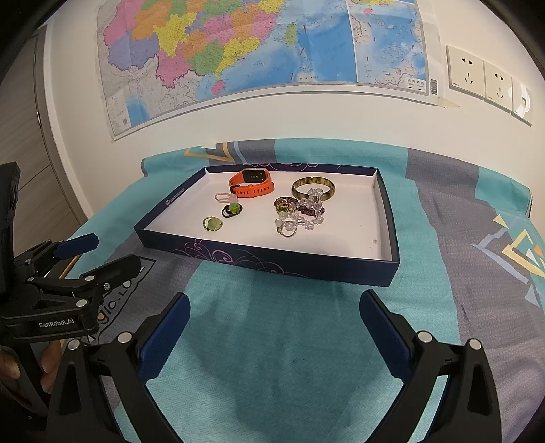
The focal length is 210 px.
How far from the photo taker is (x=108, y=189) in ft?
2.460

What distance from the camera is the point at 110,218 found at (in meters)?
0.338

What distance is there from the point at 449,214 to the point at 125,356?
33.7 centimetres

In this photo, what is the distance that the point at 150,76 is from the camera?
13.97 inches

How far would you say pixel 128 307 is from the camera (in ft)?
0.563

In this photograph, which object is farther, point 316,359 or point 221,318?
point 221,318

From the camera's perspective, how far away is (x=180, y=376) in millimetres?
120

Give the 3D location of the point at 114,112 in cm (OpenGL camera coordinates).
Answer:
(-53.8, 41.7, -45.9)

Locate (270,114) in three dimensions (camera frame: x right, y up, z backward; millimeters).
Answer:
(-7, 238, -361)

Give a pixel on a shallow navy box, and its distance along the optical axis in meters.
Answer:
[273, 262], 0.178 meters

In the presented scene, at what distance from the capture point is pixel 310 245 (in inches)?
8.25

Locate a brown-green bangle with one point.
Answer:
(313,188)

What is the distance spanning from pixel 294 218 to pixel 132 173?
69.3 centimetres

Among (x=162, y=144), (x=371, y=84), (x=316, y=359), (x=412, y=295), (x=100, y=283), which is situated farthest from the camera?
(x=162, y=144)

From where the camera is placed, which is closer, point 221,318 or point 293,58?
point 221,318

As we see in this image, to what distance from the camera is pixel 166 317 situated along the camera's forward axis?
0.266ft

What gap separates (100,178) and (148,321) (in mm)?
1061

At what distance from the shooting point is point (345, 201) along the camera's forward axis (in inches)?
10.30

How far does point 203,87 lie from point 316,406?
1.756ft

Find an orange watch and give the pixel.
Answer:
(254, 184)
